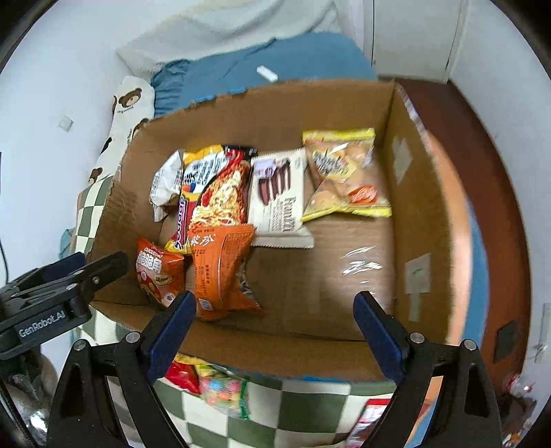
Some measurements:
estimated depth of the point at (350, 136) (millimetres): 226
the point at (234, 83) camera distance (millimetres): 885
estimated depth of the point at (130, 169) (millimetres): 242
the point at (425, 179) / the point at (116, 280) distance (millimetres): 354
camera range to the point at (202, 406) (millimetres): 232
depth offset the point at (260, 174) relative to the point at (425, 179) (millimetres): 116
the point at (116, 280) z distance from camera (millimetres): 218
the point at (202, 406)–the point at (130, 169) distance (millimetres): 368
